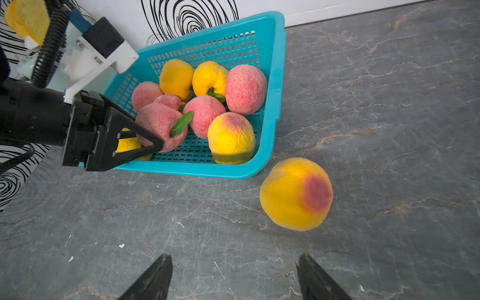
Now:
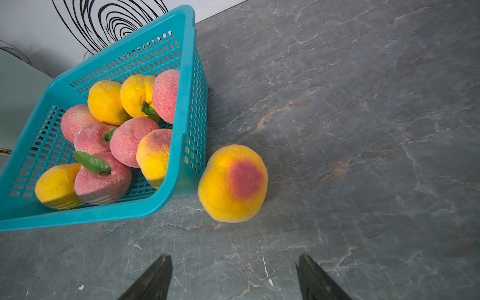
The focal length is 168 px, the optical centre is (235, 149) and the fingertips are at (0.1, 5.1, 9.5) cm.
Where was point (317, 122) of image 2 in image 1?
[381, 157]
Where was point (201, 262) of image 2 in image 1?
[243, 256]
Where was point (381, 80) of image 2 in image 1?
[458, 133]
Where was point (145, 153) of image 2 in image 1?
[221, 129]
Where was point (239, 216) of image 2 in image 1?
[303, 225]
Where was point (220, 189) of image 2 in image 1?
[294, 196]
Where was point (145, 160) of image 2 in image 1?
[221, 135]
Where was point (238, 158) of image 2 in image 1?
[312, 173]
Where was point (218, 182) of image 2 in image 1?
[293, 190]
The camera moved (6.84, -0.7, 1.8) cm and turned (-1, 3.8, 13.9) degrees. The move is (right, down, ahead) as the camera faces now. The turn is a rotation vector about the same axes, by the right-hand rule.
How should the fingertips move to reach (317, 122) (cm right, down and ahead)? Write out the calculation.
Match in image 1: (381, 157)
Lens distortion: small
Without the rotation = (381, 157) rotated by (1, -3.8, -13.9) degrees = (360, 122)
Parallax in x = 360 - 317 = 43 px
Pixels from centre = 360 - 235 = 125 px
Depth = (focal length * move right - pixels from centre * move ahead) / parallax = (168 * 6.84 - 125 * 1.8) / 43 = (1149.12 - 225) / 43 = 924.12 / 43 = 21.5 cm
Right of the camera ~ 10.5 cm
Down from the camera ~ -3.2 cm
From the fingertips = (right, down, depth) - fingertips = (10.5, -3.2, 21.5) - (0.1, 5.1, 9.5) = (10.4, -8.3, 12.0) cm
Would closing now pinch that exact spot? no
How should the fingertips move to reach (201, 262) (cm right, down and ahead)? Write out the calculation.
Match in image 1: (243, 256)
Lens distortion: small
Without the rotation = (243, 256) rotated by (1, -3.8, -13.9) degrees = (257, 248)
Parallax in x = 257 - 201 = 56 px
Pixels from centre = 257 - 235 = 22 px
Depth = (focal length * move right - pixels from centre * move ahead) / parallax = (168 * 6.84 - 22 * 1.8) / 56 = (1149.12 - 39.6) / 56 = 1109.52 / 56 = 19.8 cm
Right of the camera ~ -4.0 cm
Down from the camera ~ 12.5 cm
From the fingertips = (right, down, depth) - fingertips = (-4.0, 12.5, 19.8) - (0.1, 5.1, 9.5) = (-4.1, 7.4, 10.3) cm
Would closing now pinch that exact spot? no
